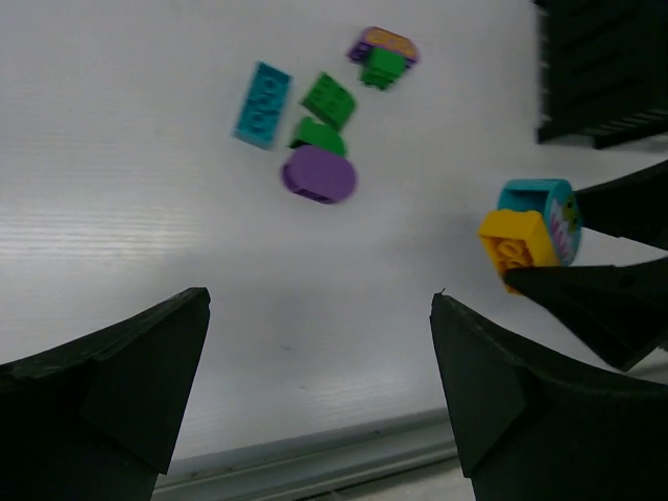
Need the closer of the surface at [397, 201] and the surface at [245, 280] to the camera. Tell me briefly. The surface at [245, 280] sits closer.
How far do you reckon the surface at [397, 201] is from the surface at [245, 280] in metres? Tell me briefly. They're about 0.167 m apart.
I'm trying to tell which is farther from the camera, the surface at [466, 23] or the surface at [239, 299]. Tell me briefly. The surface at [466, 23].
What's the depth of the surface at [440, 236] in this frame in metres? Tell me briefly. Its depth is about 0.428 m.
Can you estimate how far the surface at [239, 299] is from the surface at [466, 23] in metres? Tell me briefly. I get 0.379 m.
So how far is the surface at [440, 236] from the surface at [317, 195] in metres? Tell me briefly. I'd say 0.145 m.
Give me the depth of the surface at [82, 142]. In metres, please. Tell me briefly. It's roughly 0.310 m from the lens.
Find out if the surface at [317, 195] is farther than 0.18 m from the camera yes
